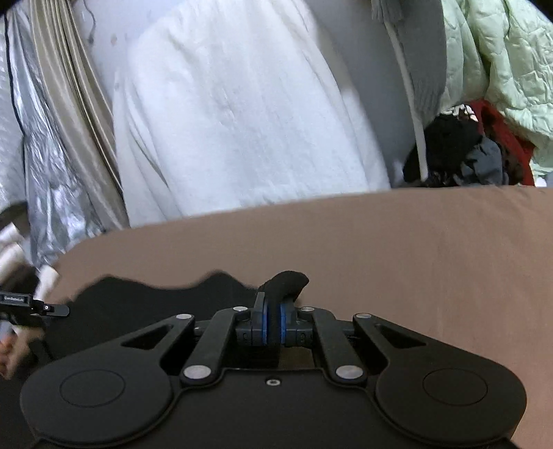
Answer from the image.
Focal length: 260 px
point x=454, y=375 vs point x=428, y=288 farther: point x=428, y=288
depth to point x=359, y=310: 18.0 cm
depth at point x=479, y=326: 12.4 cm
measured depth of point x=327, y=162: 50.0 cm
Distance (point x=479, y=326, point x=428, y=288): 5.4 cm
